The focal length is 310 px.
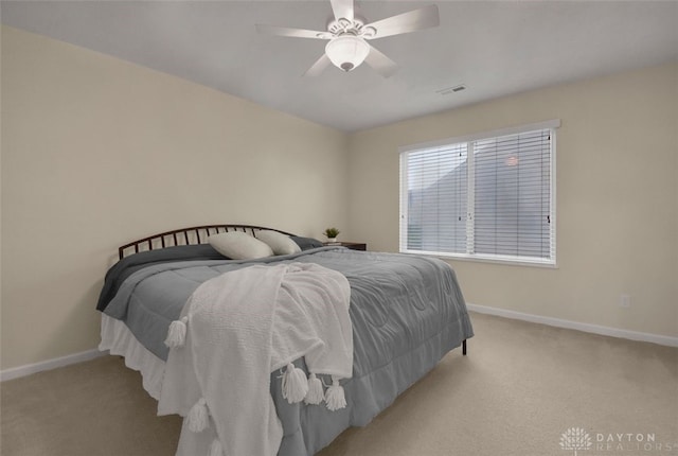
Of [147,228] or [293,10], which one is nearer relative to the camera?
[293,10]

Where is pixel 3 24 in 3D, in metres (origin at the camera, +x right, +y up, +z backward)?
(-2.44, 1.48, -2.29)

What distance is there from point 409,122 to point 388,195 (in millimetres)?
1082

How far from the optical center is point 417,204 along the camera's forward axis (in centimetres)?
455

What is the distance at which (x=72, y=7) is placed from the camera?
213 centimetres

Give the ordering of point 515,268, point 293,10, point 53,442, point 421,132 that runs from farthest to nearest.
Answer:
point 421,132 → point 515,268 → point 293,10 → point 53,442

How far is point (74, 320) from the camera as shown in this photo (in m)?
2.59

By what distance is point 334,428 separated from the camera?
1349 mm

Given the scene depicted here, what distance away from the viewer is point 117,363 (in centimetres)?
258

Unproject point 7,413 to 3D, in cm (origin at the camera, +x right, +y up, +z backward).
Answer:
(-199, -111, -189)

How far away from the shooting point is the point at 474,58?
9.05ft

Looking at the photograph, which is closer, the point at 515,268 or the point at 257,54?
the point at 257,54

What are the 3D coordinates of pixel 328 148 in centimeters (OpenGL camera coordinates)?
(-16, 122, -487)

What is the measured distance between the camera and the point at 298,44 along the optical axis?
2.53m

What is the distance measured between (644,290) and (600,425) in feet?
6.39

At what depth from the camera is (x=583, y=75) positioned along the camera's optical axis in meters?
3.10

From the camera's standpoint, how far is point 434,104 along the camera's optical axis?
3855mm

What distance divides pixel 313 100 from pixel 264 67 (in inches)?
35.1

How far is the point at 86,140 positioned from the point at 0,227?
2.86 ft

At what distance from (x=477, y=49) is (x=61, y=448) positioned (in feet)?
12.4

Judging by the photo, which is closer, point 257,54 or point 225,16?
point 225,16

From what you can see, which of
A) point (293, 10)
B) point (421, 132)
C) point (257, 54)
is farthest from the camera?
point (421, 132)

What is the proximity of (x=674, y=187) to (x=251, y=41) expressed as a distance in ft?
12.7
